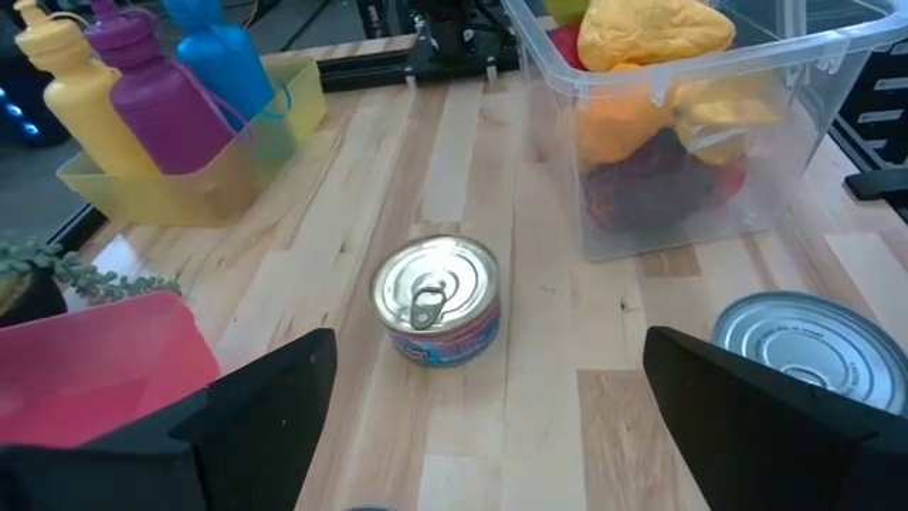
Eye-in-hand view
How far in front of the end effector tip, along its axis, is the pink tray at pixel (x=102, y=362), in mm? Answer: 184 mm.
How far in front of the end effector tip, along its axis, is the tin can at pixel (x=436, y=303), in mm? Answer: 166 mm.
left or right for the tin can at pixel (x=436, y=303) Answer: Left.
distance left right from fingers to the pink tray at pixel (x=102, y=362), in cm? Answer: Left 26.6 cm.
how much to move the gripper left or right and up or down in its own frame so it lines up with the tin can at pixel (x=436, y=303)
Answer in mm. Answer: Left 24 mm; down 69 mm.
